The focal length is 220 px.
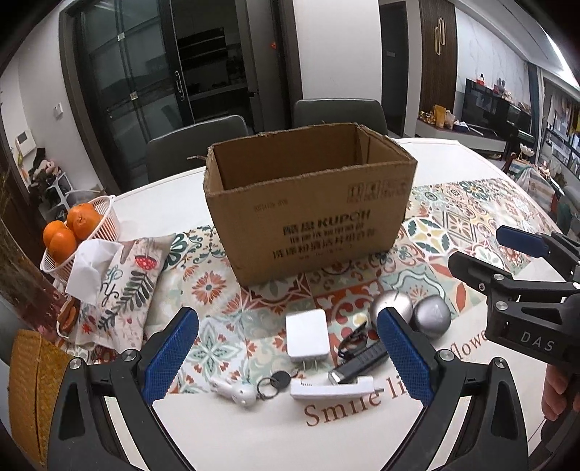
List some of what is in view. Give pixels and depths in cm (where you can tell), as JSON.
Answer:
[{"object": "open cardboard box", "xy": [308, 214], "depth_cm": 22.3}, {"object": "key ring", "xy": [236, 391]}, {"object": "white charger", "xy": [306, 337], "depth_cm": 21.7}, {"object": "fabric tissue pouch", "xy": [120, 275], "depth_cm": 24.6}, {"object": "woven mat", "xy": [31, 391]}, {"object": "white adapter", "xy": [332, 388], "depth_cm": 15.8}]

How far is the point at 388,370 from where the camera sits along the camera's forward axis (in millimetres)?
197

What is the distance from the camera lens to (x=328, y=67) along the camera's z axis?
40.80 inches

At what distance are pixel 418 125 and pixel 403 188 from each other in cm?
273.8

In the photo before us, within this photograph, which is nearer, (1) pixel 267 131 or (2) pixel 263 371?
(2) pixel 263 371

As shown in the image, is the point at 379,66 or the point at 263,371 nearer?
the point at 263,371

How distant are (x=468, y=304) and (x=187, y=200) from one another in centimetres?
57.4

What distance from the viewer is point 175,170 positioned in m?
0.626

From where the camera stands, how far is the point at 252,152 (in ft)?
0.985

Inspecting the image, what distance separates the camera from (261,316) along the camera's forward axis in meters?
0.263

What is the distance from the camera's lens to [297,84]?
110.3cm

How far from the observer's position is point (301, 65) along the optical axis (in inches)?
39.71

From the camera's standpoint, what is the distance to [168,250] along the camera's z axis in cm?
33.6

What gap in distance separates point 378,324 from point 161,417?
260mm

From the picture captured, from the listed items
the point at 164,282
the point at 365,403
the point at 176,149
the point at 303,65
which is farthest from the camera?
the point at 303,65

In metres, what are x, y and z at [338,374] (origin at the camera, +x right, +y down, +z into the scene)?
(0.048, 0.121, 0.182)

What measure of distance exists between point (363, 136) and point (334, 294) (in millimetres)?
236

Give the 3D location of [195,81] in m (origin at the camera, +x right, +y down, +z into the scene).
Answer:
(-1.337, -2.397, 2.381)
